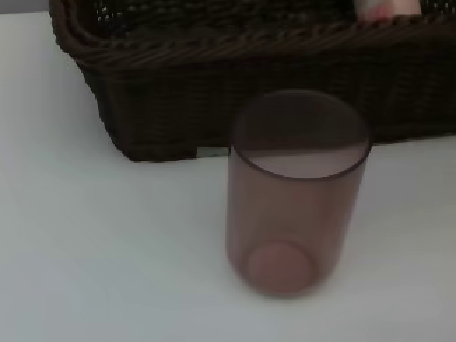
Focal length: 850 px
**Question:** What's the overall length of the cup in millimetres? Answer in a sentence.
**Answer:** The estimate for the length of the cup is 113 millimeters.

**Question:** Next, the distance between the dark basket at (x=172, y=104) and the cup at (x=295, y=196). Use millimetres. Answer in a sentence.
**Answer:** The straight-line distance between the dark basket and the cup is 131 millimeters.

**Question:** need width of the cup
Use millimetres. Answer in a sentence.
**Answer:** The cup has a width of 64 millimeters.

